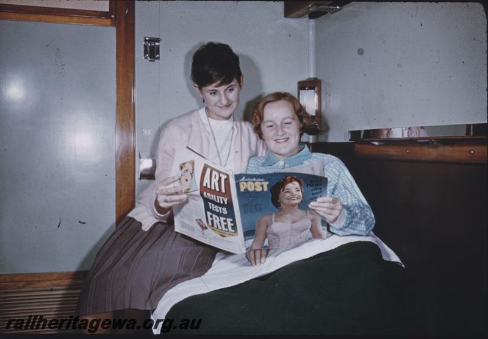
which of the necklace at (216, 141) and the magazine with art text at (246, 206) does the camera see from farther away
necklace

i need the depth for the young woman with dark hair at (150, 220)
(in metres) Just the number.
1.66

Estimate depth: the green blanket at (308, 298). (in metres) Just the number.
1.29

what is distance between the white sheet at (246, 272) and the magazine with art text at (246, 206)
(in metres) Just the number.
0.17

